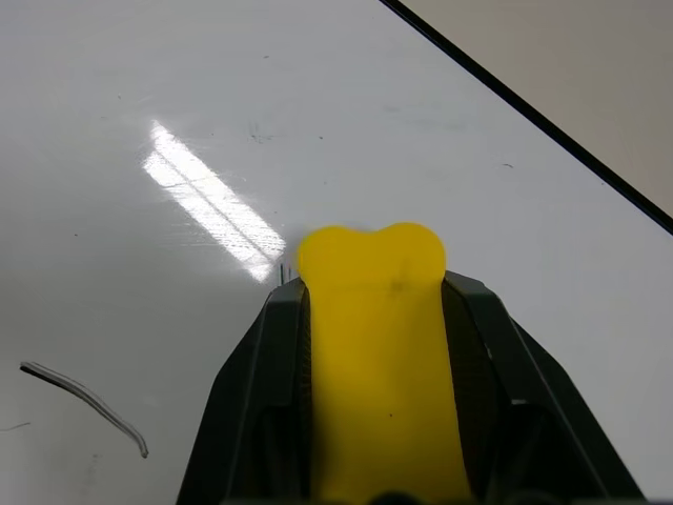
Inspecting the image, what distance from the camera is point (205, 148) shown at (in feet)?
0.404

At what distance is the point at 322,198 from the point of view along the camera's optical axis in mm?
123

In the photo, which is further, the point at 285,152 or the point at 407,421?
the point at 285,152

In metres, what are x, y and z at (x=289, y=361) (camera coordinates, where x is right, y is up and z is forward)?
(-0.007, -0.017, 0.066)

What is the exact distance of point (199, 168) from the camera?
12.1cm

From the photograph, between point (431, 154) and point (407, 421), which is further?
point (431, 154)

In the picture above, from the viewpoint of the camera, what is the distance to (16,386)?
0.096 metres

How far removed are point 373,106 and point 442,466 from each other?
0.341 ft

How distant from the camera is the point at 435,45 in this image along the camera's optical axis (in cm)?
14.2

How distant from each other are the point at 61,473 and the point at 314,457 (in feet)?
0.200

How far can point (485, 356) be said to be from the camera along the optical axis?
0.067 m

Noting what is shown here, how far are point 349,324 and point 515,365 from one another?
0.114 ft

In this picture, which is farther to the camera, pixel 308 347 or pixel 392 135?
pixel 392 135

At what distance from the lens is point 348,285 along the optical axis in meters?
0.092

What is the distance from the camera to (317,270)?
0.094m

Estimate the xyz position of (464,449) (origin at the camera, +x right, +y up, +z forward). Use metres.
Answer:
(0.024, -0.036, 0.074)

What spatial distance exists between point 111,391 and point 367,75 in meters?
0.118

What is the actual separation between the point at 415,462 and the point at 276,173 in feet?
0.278

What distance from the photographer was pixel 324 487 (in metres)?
0.076

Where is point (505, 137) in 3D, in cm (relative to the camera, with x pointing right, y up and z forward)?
(5.6, 3.7, 13.3)

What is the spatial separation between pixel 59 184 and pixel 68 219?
0.011m
